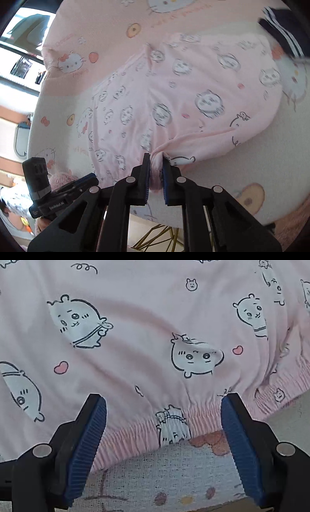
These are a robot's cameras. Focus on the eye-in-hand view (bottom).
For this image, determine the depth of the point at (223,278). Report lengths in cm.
18.1 cm
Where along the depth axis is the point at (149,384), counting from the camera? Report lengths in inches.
6.3 in
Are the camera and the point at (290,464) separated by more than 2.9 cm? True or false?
true
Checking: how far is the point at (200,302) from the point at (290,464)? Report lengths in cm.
13.4 cm
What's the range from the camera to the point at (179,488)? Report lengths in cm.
17.3 cm
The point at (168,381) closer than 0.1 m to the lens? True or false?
false
